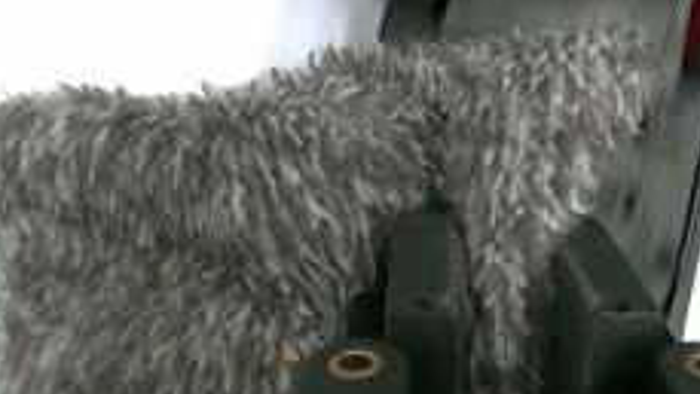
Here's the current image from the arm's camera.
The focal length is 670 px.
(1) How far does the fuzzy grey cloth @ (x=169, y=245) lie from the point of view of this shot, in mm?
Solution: around 104 mm
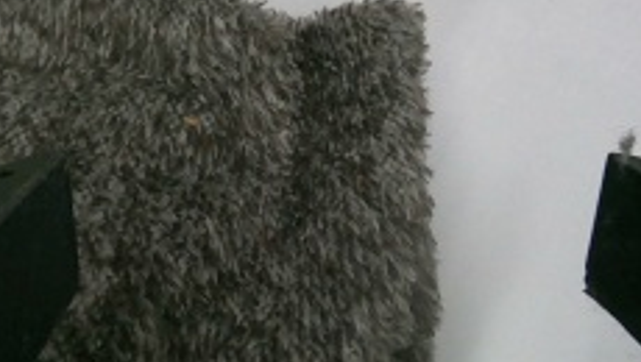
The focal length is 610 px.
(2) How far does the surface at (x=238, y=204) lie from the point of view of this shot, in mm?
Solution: around 133 mm
